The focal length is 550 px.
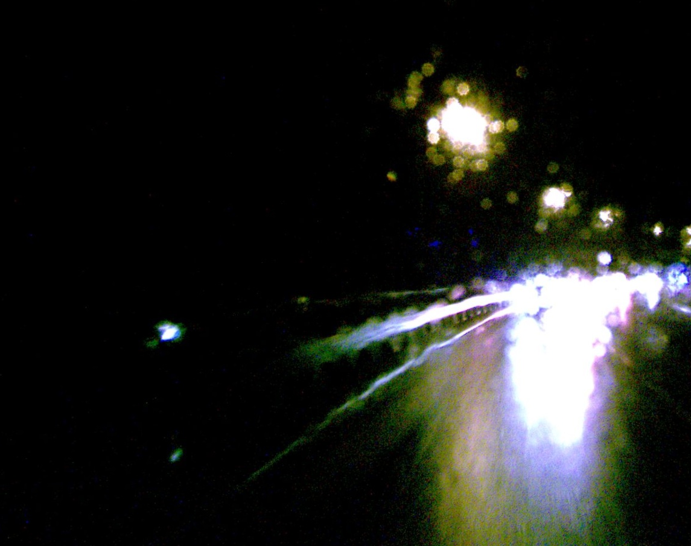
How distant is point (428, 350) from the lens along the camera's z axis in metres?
12.1

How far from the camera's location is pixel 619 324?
16178 millimetres

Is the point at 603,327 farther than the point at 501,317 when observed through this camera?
No

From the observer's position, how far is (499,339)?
13814mm

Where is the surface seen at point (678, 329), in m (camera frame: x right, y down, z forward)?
(9.11, 1.58, 13.67)

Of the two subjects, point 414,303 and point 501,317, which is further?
point 414,303

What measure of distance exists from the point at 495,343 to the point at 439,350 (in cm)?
172

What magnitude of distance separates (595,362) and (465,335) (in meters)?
5.78

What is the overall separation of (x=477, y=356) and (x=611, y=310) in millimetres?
13461

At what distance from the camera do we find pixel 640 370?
8232 mm

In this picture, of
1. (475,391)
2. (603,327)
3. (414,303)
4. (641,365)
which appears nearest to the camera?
(475,391)

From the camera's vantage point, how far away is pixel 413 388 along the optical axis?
825 centimetres

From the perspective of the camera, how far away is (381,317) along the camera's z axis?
19448mm

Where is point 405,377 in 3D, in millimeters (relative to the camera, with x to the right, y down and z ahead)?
(958, 1741, 9277)

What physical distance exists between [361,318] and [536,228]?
117 feet

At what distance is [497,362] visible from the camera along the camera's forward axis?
33.3ft

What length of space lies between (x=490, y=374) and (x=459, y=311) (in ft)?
27.4

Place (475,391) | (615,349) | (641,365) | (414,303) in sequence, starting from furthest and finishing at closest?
(414,303) > (615,349) > (641,365) > (475,391)

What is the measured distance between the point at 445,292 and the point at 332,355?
19.9 m

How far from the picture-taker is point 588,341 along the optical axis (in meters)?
12.4

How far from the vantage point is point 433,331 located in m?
15.2

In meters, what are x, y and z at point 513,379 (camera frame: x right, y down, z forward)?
(2.56, 1.68, 8.33)

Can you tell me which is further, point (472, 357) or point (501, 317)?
point (501, 317)
